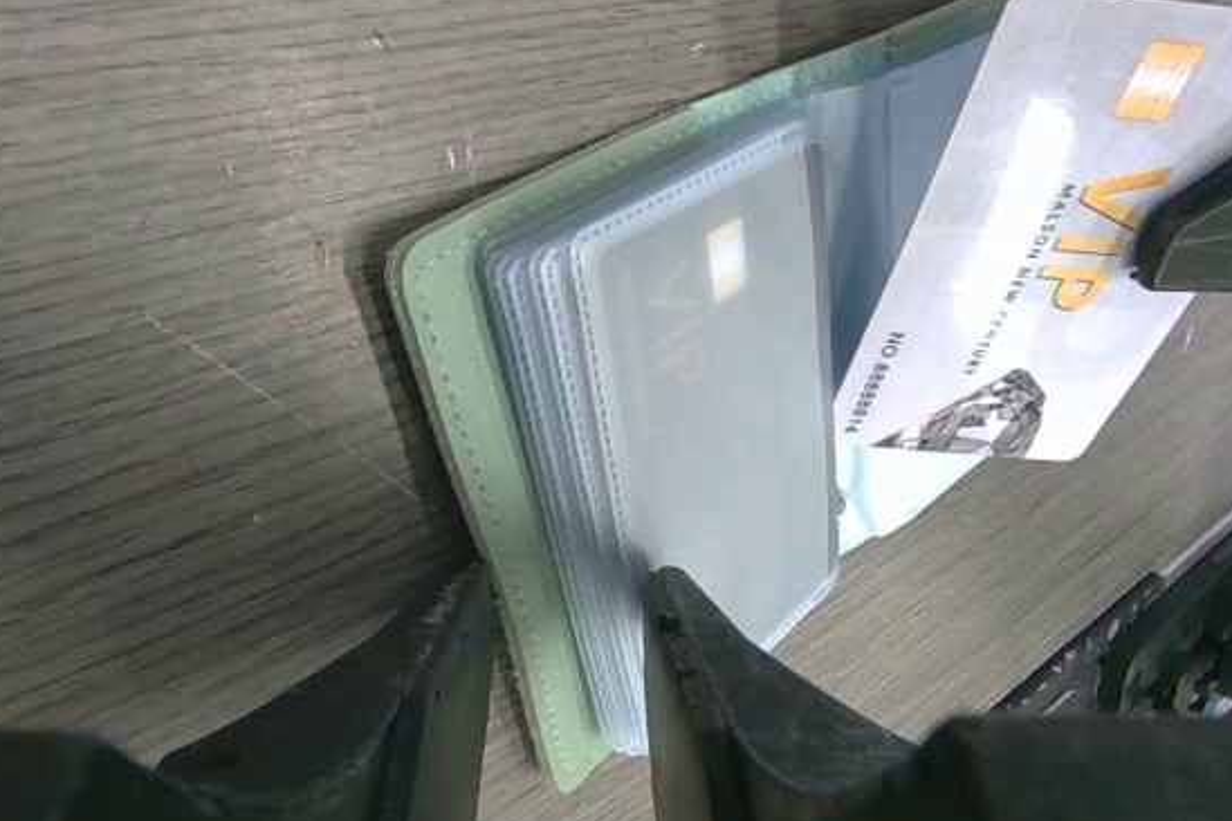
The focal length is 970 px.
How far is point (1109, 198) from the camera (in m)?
0.147
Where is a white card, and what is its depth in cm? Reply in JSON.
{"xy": [1127, 86], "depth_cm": 13.4}
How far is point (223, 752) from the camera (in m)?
0.075
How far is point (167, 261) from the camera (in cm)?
10.8
